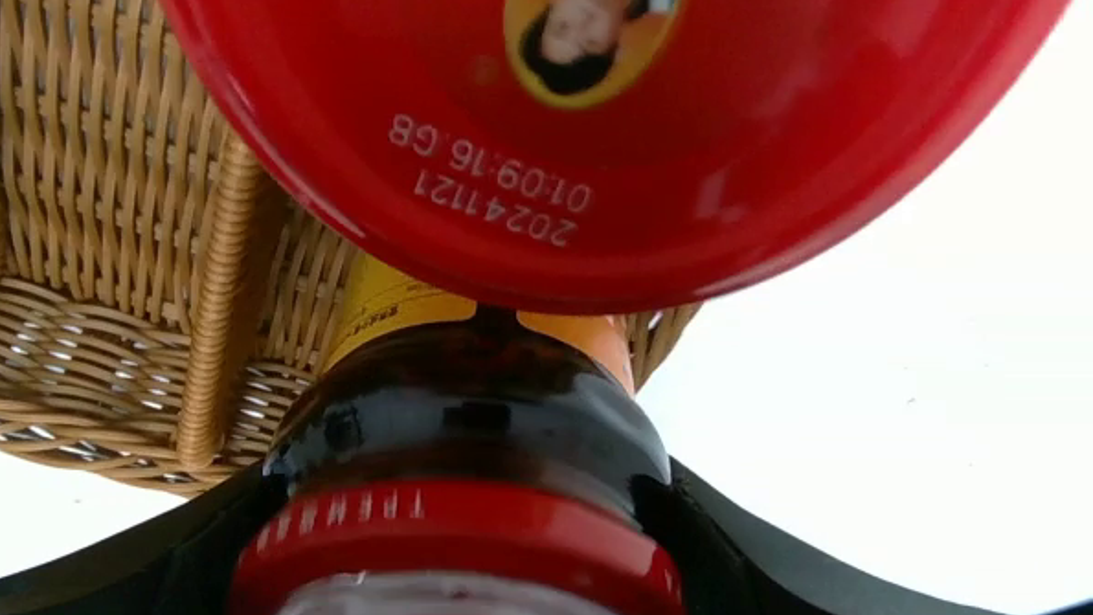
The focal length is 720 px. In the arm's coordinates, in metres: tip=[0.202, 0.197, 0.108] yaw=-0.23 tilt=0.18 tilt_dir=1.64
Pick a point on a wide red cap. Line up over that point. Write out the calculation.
Wide red cap: pixel (467, 536)
Spot straight below the gripper: (475, 461)
Offset right in the image ≈ 0.005 m
Offset up in the image ≈ 0.048 m (measured in the arm's xy plane; from this camera angle, the point appears below the landing spot)
Image right, in the arm's axes = (cos(yaw), sin(yaw)) = (cos(-0.23), sin(-0.23)) = (0.974, -0.228)
Image up, in the arm's axes = (-sin(yaw), cos(yaw)) = (0.228, 0.974)
Move = offset right * image right + offset up * image up = 0.005 * (0.974, -0.228) + 0.048 * (0.228, 0.974) = (0.016, 0.046) m
New position = tip + move = (0.202, 0.197) + (0.016, 0.046) = (0.218, 0.243) m
Distance to move = sqrt(0.016^2 + 0.046^2) = 0.049 m
Already lined up (within 0.02 m)? 0.049 >= 0.02, so no
